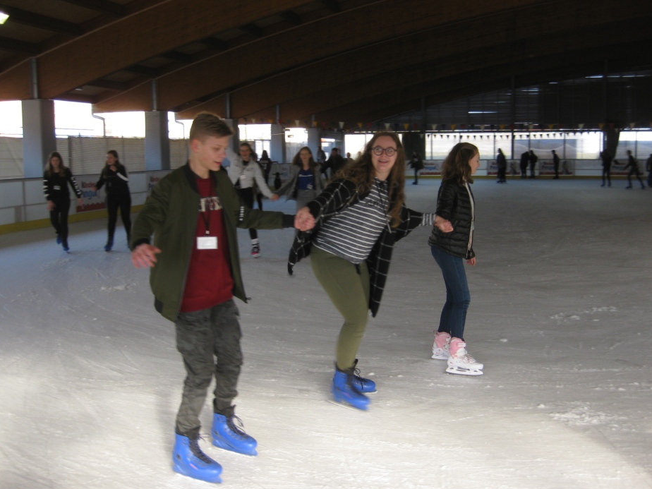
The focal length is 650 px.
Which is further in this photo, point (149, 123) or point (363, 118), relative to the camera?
point (363, 118)

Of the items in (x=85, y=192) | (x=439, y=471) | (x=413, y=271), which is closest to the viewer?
(x=439, y=471)

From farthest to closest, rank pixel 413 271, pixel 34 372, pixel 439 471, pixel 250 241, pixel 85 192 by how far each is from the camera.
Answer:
pixel 85 192 → pixel 250 241 → pixel 413 271 → pixel 34 372 → pixel 439 471

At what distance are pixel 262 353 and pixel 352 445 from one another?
1620mm

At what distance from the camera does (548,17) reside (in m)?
23.4

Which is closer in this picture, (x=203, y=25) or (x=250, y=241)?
(x=250, y=241)

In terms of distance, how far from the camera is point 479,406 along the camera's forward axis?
357 centimetres

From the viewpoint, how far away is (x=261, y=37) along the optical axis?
20.4 meters

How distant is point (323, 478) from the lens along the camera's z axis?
2.76 meters

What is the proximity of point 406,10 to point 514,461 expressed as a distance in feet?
57.3

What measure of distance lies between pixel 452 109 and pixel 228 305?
124ft

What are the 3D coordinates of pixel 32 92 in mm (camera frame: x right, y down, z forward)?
(-7293, -3774, 16185)

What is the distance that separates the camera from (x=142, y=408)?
356cm

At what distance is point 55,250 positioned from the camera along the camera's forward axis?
978 centimetres

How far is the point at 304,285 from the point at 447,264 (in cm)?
302

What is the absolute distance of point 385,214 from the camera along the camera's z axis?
3418 millimetres

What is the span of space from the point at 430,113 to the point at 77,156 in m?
25.4

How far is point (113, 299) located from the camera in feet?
20.8

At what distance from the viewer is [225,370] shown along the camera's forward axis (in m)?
2.92

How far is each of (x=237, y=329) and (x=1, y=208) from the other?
10905mm

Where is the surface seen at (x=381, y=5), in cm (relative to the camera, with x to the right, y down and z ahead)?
(160, -692, 1878)

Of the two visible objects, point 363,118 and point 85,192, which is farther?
point 363,118

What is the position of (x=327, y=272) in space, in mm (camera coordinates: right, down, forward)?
(5, 147, 3394)
